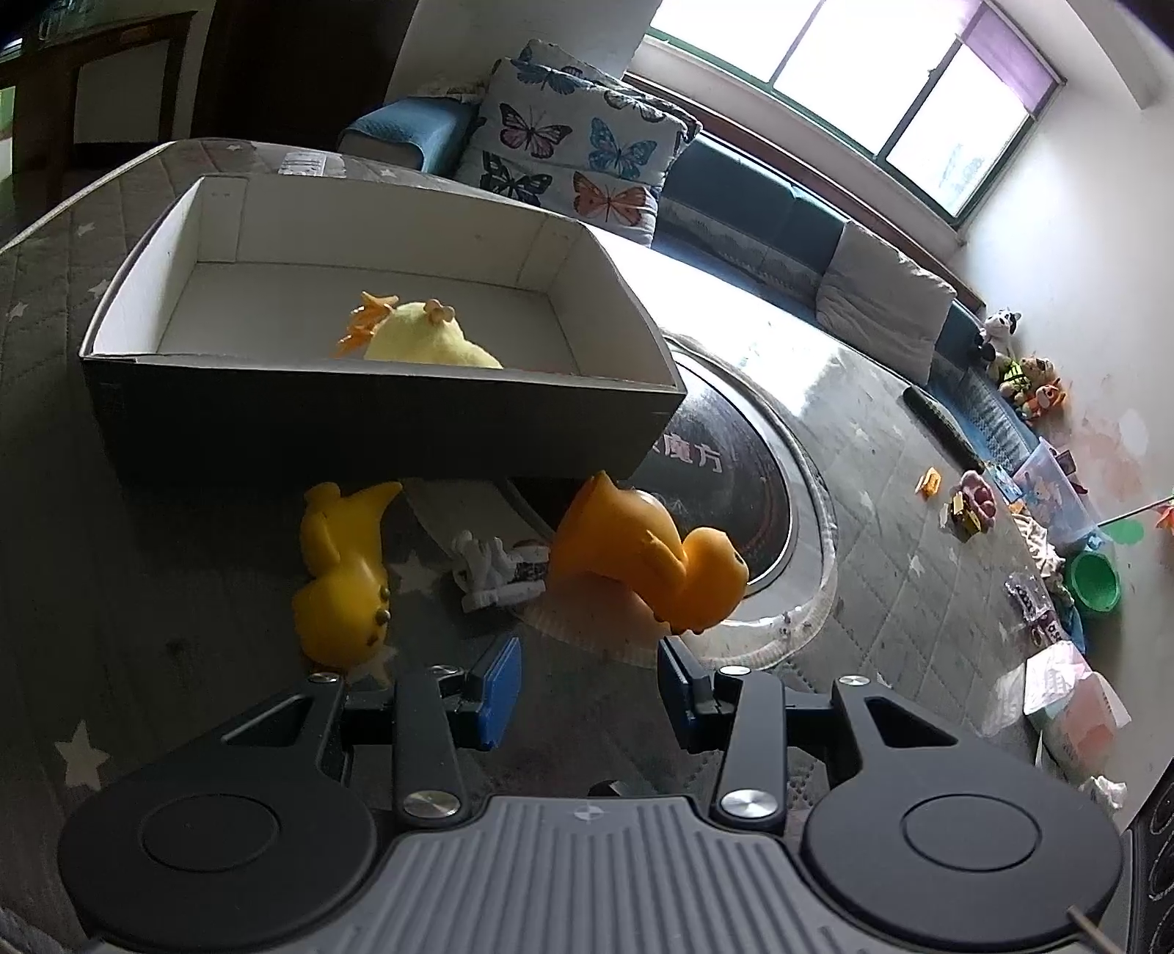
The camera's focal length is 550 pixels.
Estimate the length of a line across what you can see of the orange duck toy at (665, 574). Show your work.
Actual span ~ 9.0 cm
Edge pixels: (560, 521), (733, 608)
Span in the image = sqrt((733 - 560)**2 + (608 - 521)**2) = 194 px
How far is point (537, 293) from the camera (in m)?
0.39
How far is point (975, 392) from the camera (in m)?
1.93
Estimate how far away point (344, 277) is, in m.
0.31
